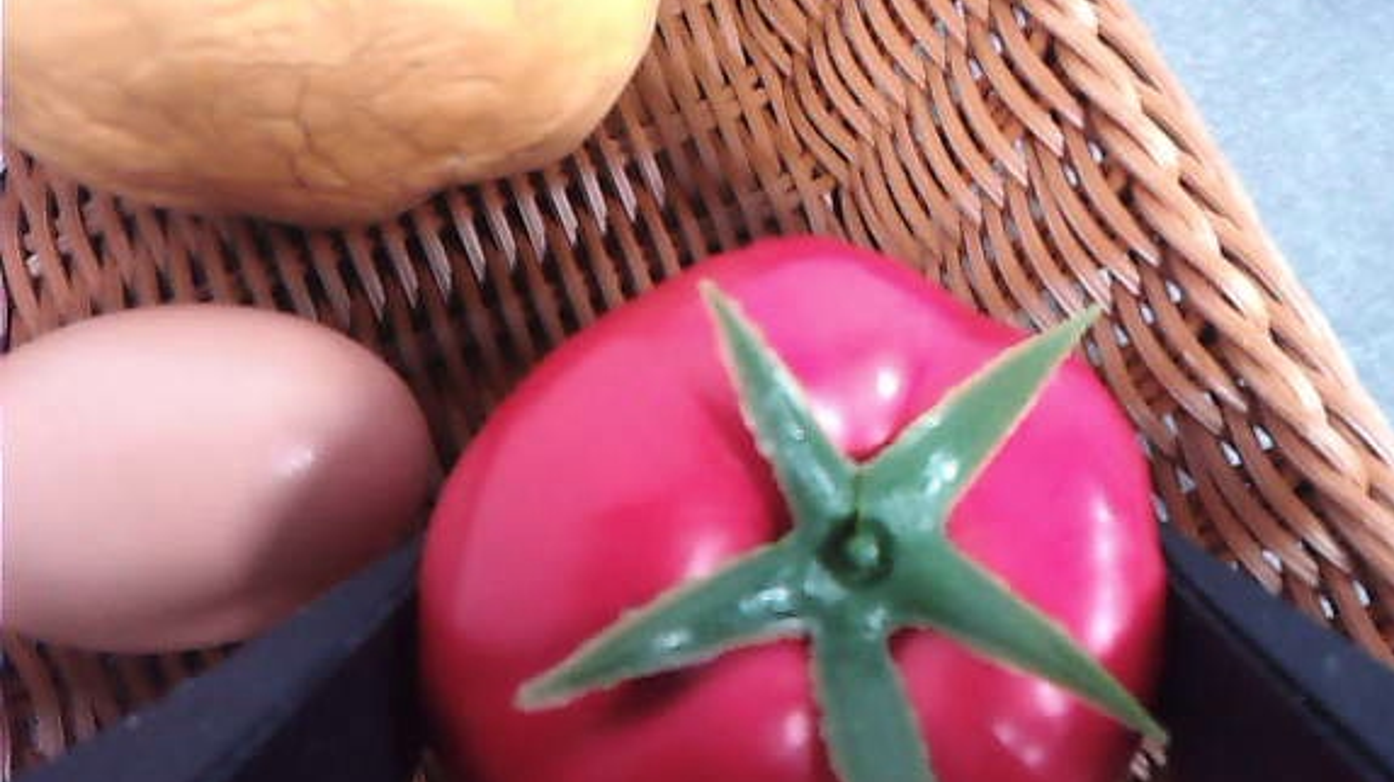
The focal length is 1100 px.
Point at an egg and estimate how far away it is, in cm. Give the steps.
Pixel: (171, 472)
Endpoints: (219, 307), (219, 644)
Size in pixels = 644 - 307 = 337 px
Real size: about 4.3 cm
Depth = focal length * real size / size in pixels = 1100 * 4.3 / 337 = 14.0 cm
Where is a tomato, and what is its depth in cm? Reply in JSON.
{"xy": [802, 584], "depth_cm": 10.1}
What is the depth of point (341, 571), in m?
0.14
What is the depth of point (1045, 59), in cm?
14.6
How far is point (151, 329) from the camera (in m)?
0.14
